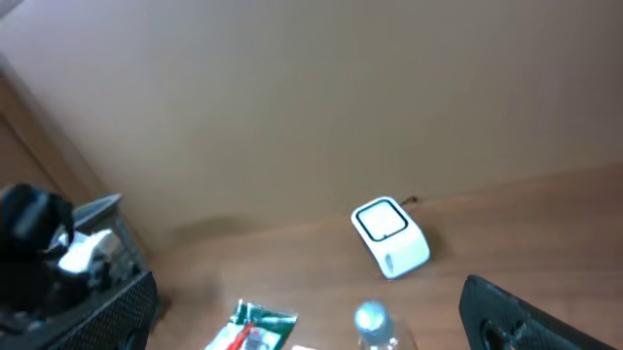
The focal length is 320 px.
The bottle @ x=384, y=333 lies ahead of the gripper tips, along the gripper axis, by 0.119 m.
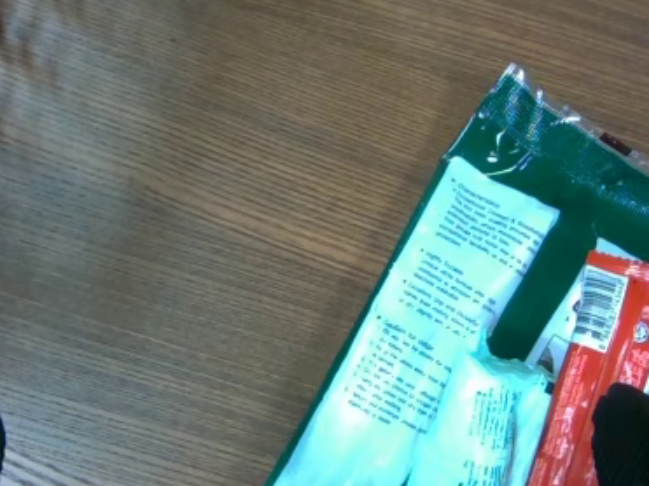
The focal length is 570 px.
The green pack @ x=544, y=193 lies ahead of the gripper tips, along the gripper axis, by 0.160 m.
